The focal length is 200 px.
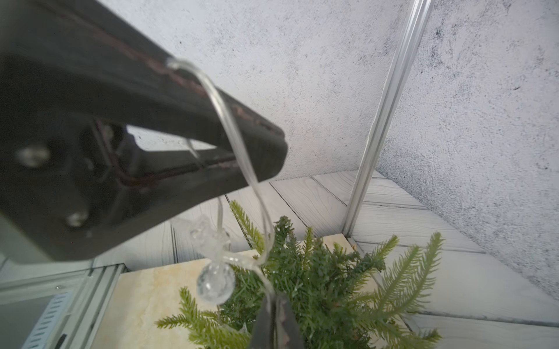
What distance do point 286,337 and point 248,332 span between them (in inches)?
5.32

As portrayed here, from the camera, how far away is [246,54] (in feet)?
1.214

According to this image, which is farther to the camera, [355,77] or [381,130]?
[381,130]

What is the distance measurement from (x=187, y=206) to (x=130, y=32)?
1.82 inches

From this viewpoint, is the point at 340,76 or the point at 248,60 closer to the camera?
the point at 248,60

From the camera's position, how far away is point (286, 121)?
46.0cm

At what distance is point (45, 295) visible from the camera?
0.462 m

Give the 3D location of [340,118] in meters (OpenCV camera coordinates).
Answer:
(0.162, -0.159, 0.494)

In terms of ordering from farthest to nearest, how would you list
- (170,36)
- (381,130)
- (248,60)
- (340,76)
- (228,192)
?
(381,130), (340,76), (248,60), (170,36), (228,192)

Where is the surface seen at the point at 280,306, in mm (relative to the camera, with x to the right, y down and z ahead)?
(2, 47, 82)

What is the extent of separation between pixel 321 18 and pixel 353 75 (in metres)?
0.132

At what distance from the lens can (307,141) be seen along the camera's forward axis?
50.2cm

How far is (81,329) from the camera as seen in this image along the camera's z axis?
41.6 centimetres

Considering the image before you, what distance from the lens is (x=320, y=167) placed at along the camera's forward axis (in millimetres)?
554

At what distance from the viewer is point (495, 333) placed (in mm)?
350

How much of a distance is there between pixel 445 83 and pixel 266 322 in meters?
0.533

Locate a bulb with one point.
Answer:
[215,285]

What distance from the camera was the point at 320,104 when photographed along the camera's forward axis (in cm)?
46.1
